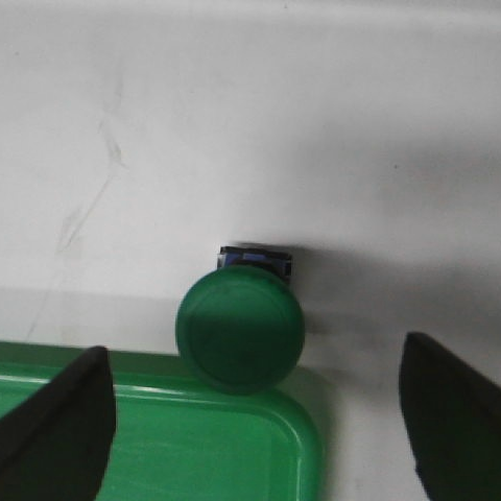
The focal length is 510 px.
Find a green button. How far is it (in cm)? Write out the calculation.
Position in the image: (239, 320)
Endpoints: (195, 284), (285, 374)
Size in the image = √((285 - 195)² + (374 - 284)²) = 127 px
Real size ≈ 3.7 cm
Depth = focal length × real size / size in the image = 510 × 3.7 / 127 = 14.9 cm
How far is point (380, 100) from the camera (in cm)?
22.0
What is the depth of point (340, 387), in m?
0.228
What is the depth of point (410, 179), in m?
0.221
